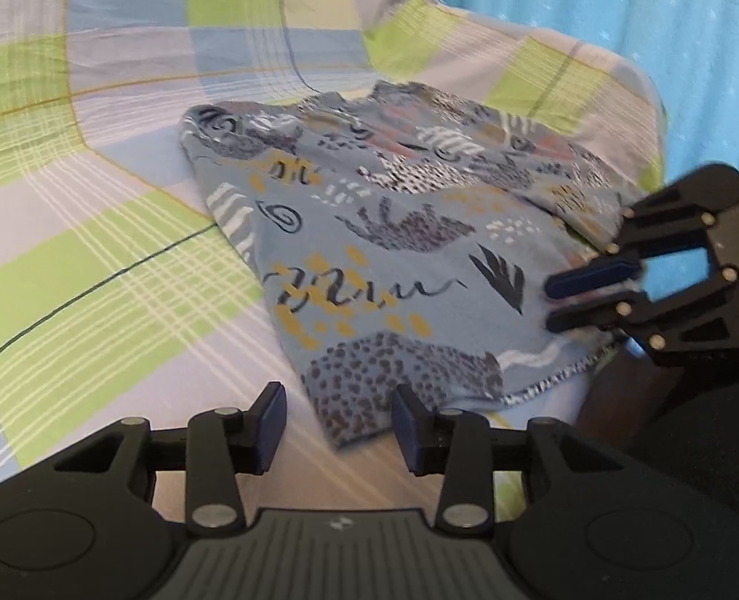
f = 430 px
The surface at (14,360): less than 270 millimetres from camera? yes
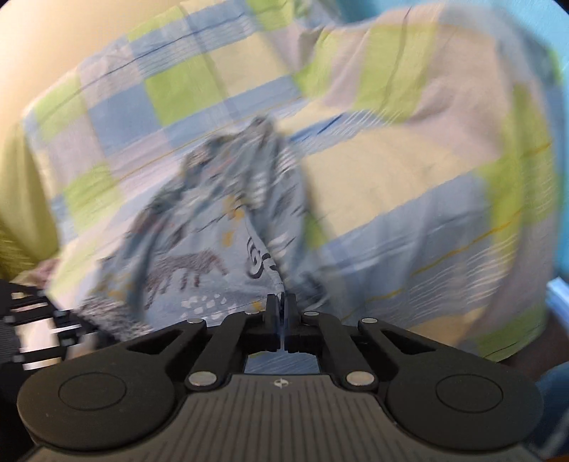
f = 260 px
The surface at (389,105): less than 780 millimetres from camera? yes
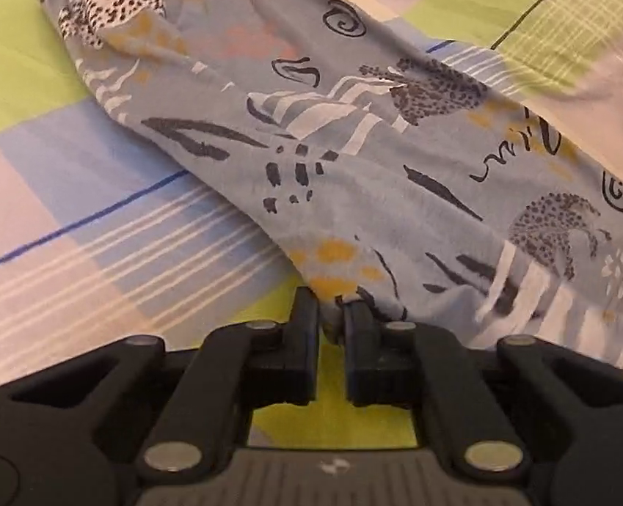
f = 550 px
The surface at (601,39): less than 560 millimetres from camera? yes
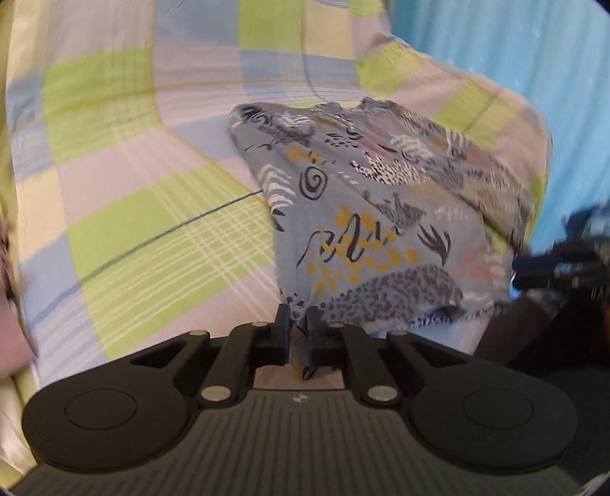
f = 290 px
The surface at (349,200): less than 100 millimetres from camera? no
